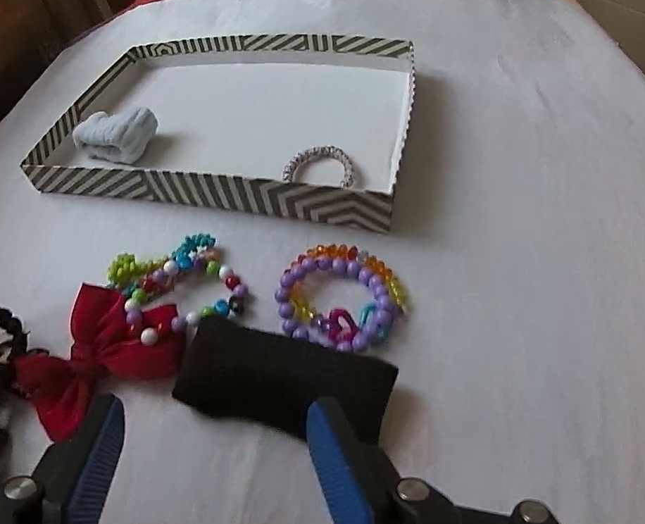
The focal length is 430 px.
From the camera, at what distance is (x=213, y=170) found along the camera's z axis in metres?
0.335

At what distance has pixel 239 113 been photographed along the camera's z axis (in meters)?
0.382

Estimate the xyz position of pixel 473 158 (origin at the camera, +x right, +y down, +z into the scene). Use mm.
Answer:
(125, -83, 329)

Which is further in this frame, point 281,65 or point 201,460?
point 281,65

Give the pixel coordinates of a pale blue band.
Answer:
(119, 136)

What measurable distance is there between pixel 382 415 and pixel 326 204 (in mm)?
137

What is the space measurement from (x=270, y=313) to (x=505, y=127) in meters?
0.270

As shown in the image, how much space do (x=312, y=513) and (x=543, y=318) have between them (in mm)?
176

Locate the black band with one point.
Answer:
(288, 376)

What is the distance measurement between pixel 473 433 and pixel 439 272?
10.1 centimetres

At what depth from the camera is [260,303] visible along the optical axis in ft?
0.847

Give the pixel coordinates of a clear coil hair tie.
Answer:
[319,165]

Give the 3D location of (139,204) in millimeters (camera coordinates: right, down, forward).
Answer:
(-144, -48, 319)

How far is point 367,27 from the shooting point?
436 millimetres

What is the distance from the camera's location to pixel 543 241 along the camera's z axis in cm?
27.9

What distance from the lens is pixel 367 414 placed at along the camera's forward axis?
0.640 feet

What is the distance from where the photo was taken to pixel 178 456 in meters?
0.203

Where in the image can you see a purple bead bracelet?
(336, 291)

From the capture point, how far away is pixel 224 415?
0.702ft

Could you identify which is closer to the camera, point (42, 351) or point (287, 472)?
point (287, 472)

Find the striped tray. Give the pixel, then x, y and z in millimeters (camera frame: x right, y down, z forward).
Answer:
[217, 189], at (-71, -50, 287)

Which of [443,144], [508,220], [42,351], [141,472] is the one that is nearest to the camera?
[141,472]
